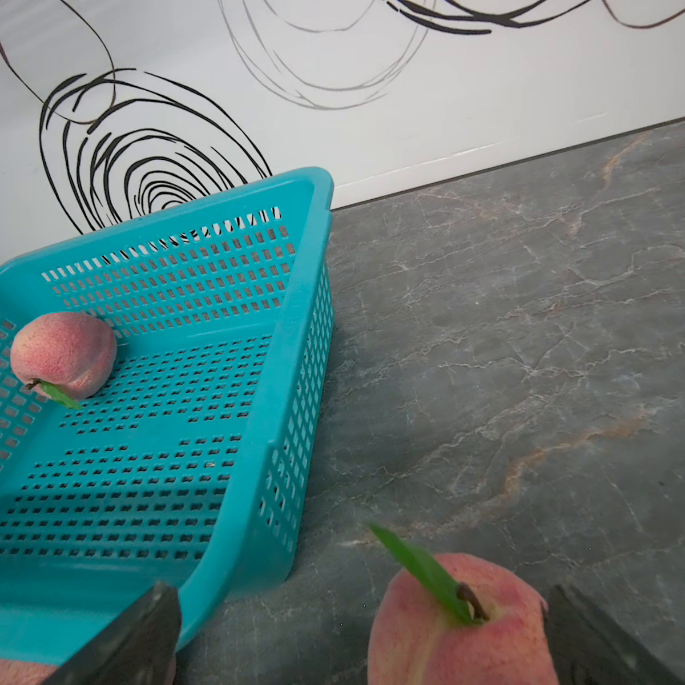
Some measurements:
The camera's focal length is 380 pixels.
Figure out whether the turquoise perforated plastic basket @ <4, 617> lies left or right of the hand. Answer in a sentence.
Relative to the gripper, the turquoise perforated plastic basket @ <4, 617> is on the left.
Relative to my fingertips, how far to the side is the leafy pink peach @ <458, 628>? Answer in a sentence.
The lateral offset of the leafy pink peach @ <458, 628> from the gripper fingertips is 3.0 centimetres right.
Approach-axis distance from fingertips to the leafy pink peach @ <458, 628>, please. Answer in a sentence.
Looking down the gripper's axis, the fingertips are behind the leafy pink peach @ <458, 628> by 0.9 centimetres.
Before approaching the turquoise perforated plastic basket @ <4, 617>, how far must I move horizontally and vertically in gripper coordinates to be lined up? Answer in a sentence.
In the end effector's frame, pointing the fingers straight at the turquoise perforated plastic basket @ <4, 617> calls for a shift of 12.2 centimetres left and 4.8 centimetres down.
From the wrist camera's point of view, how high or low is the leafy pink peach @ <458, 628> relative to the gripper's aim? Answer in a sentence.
In the gripper's frame, the leafy pink peach @ <458, 628> sits relative to its pointing line, up or down, at 4.4 centimetres down.
